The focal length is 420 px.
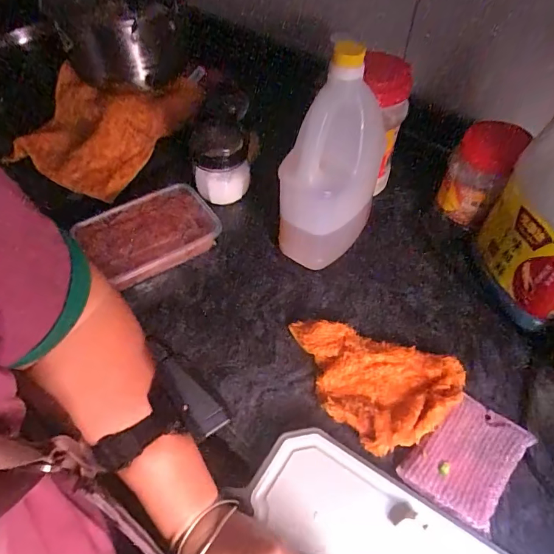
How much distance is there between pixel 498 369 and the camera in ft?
1.499

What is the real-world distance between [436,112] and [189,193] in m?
0.340

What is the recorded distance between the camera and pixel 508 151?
0.469 m

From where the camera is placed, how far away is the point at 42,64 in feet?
2.121

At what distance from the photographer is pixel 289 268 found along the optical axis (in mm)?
547

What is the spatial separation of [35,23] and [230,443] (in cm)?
64.4

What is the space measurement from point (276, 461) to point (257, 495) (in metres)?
0.033

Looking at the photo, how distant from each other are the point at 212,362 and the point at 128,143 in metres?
0.376

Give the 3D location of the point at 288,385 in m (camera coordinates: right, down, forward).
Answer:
(0.013, 0.115, 0.450)

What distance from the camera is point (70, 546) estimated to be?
0.271 metres

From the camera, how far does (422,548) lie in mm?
341

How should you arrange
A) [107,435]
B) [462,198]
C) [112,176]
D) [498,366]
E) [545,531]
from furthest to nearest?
1. [112,176]
2. [462,198]
3. [498,366]
4. [545,531]
5. [107,435]

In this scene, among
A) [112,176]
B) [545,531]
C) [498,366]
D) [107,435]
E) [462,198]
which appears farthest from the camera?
[112,176]

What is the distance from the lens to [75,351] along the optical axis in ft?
1.031

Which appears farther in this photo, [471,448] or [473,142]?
[473,142]

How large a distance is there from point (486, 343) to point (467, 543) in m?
0.208

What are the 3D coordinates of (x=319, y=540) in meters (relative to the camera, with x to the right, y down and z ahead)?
(0.035, 0.219, 0.351)

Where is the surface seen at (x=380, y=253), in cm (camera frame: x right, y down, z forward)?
(13.8, -3.1, 56.0)

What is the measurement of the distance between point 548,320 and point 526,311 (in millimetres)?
22

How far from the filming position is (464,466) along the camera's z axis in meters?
0.388

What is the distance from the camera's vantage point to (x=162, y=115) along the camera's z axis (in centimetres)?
63.7

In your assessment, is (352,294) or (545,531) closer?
(545,531)
